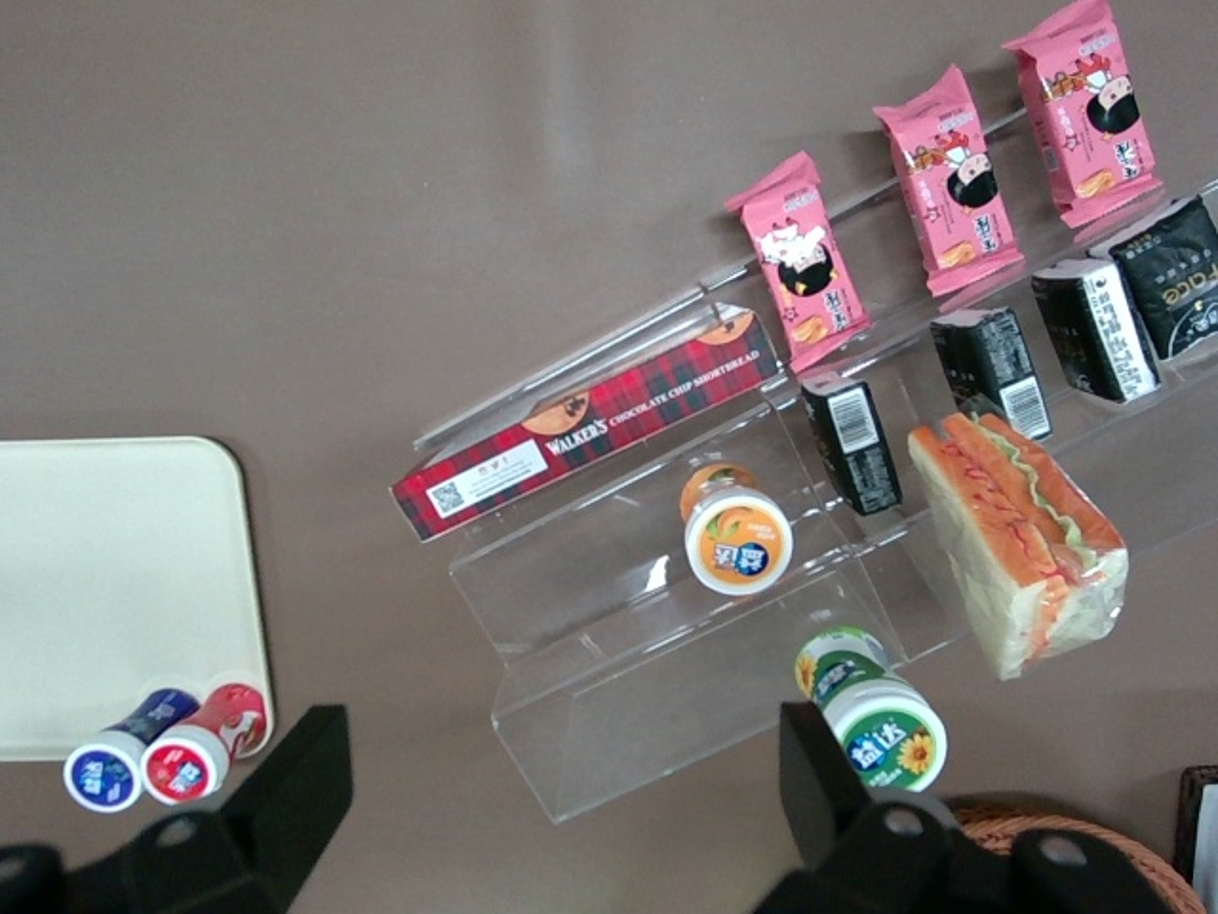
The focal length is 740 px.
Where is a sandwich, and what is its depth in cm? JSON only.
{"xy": [1038, 560], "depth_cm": 30.1}
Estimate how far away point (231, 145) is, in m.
0.512
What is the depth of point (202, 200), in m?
0.520
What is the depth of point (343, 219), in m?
0.520
